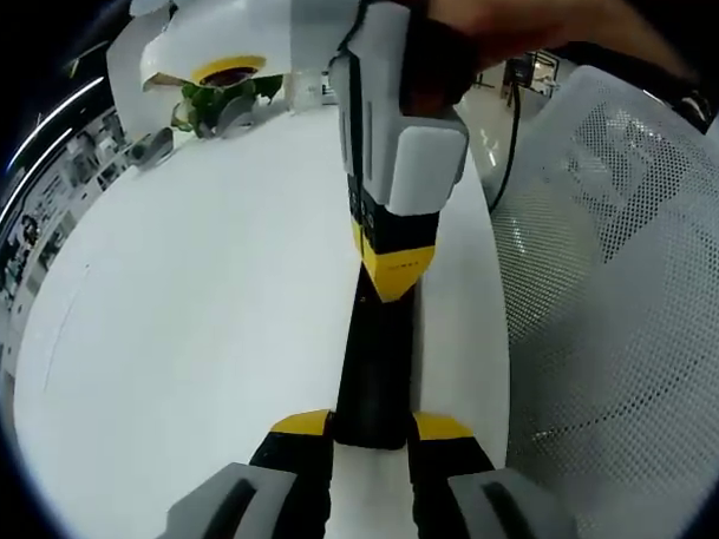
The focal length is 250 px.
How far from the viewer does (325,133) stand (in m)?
0.358

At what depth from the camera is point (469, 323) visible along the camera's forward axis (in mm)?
150

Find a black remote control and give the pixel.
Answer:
(370, 362)

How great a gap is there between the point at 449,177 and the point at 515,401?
5.71 inches

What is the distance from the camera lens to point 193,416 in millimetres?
119

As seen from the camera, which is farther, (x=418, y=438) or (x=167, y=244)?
(x=167, y=244)

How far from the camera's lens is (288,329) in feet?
0.520

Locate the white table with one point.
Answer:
(195,315)

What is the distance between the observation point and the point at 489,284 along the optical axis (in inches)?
6.58

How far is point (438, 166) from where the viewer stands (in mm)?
60

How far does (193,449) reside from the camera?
10.4cm

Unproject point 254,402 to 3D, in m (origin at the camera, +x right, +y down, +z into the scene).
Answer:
(-0.066, 0.081, 0.128)

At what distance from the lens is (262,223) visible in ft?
0.746

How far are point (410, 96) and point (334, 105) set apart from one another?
543 millimetres

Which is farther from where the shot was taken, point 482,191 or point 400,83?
point 482,191

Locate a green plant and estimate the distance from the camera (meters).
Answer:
(219, 97), 0.398 meters

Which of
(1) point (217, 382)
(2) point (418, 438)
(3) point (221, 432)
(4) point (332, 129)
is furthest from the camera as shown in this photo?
(4) point (332, 129)

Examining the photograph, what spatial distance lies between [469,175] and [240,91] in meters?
0.524

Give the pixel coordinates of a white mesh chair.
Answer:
(620, 291)

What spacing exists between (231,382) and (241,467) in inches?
3.92

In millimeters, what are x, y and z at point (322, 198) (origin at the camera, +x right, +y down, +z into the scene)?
(-37, -72, 244)
